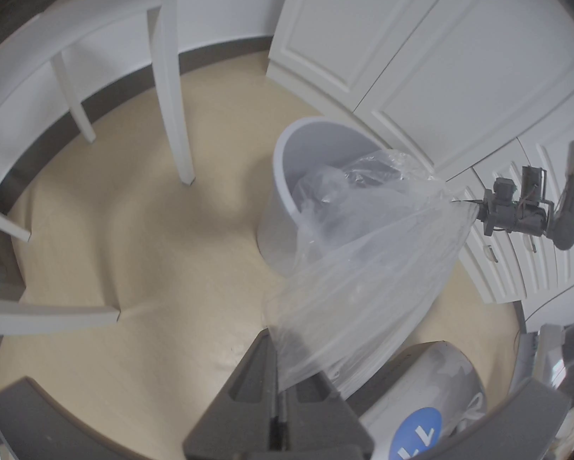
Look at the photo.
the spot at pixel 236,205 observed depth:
42 cm
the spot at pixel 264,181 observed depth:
46 cm
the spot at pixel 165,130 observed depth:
42 cm
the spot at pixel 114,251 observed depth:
29 cm
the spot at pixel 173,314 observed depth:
30 cm
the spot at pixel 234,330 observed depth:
32 cm
